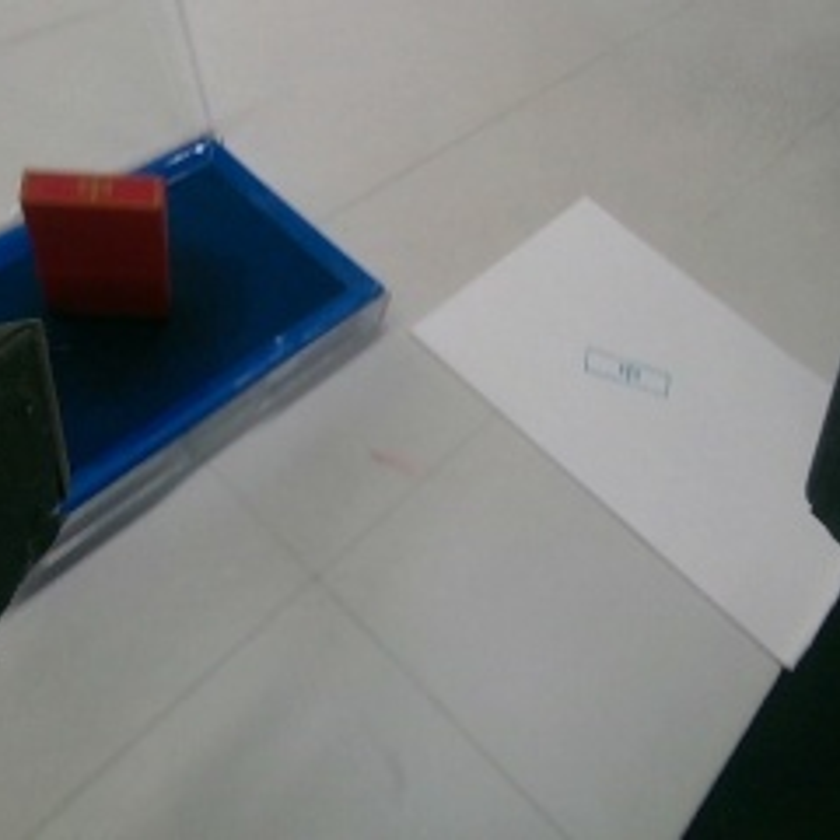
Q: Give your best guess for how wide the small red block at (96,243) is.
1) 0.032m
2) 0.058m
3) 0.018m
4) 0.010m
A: 1)
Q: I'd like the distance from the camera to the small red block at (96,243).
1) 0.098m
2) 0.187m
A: 2)
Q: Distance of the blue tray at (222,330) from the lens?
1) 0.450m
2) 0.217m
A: 2)
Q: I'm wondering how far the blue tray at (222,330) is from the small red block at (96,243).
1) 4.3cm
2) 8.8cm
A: 1)
